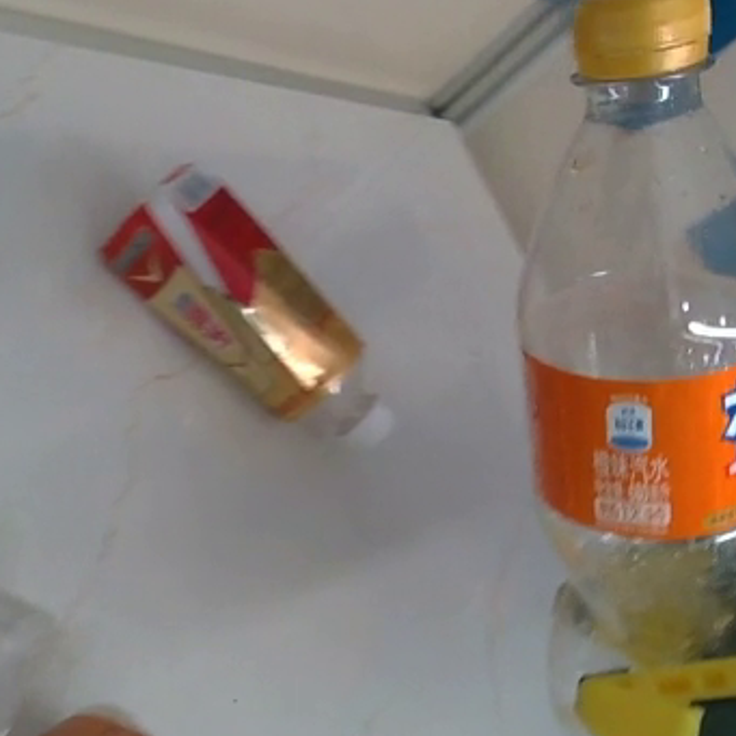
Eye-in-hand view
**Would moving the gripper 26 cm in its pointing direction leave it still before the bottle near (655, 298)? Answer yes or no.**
no

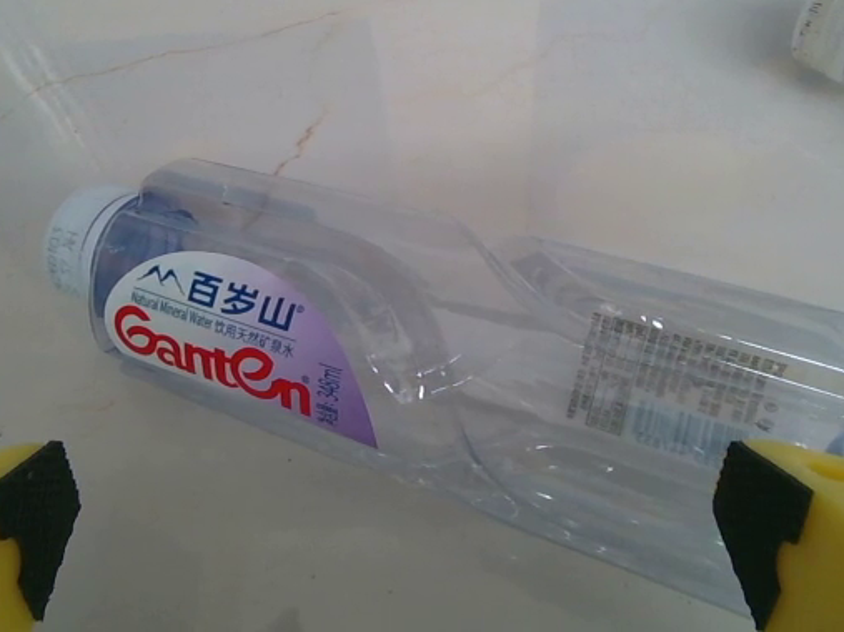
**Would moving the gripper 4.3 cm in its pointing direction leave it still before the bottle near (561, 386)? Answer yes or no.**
yes

